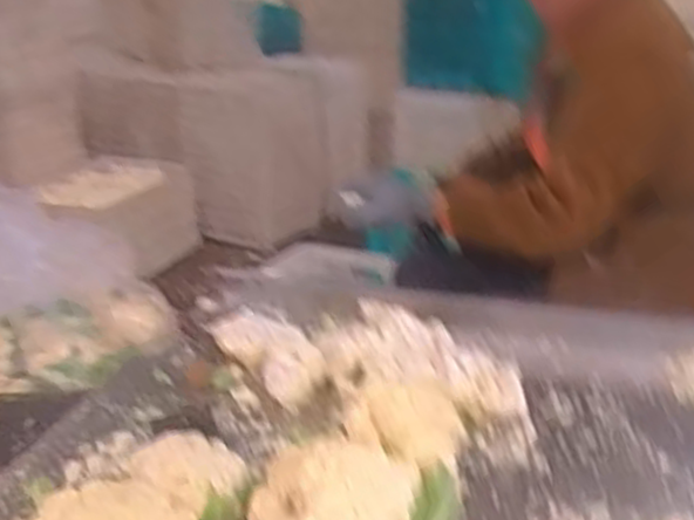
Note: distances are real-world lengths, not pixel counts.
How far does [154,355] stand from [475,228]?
554mm

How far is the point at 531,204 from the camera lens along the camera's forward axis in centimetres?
139.2

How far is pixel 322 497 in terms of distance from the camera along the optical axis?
90.6cm

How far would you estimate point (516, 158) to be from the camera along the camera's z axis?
181.5 centimetres

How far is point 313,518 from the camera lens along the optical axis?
90.3 centimetres

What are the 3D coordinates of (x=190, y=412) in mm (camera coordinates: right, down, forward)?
(-216, 218, 1278)

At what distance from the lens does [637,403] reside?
1.278m

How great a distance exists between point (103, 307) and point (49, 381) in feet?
0.675

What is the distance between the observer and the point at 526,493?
42.72 inches

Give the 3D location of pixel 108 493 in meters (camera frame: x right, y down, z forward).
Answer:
(-0.227, 0.227, 0.875)

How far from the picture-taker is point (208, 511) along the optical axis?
992 mm

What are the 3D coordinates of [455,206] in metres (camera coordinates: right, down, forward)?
(0.173, -0.079, 1.448)

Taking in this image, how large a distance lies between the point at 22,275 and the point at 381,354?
65.2 cm

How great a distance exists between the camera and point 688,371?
1.317 meters

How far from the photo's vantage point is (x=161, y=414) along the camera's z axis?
1276mm
